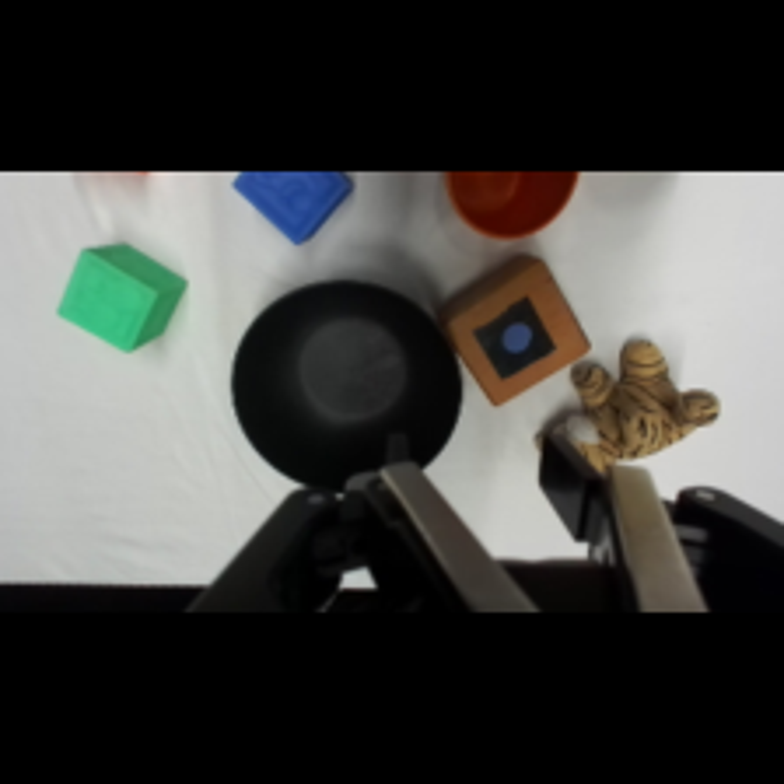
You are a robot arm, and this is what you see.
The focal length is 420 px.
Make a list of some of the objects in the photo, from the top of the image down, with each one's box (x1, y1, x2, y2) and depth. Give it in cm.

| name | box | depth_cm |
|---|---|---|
| blue block | [234, 172, 354, 245] | 28.1 |
| red bowl | [448, 172, 578, 242] | 32.2 |
| green block | [60, 245, 189, 354] | 30.2 |
| orange cube block | [441, 259, 592, 406] | 32.7 |
| black bowl | [234, 284, 462, 490] | 37.8 |
| tiger plush toy | [564, 343, 721, 476] | 34.9 |

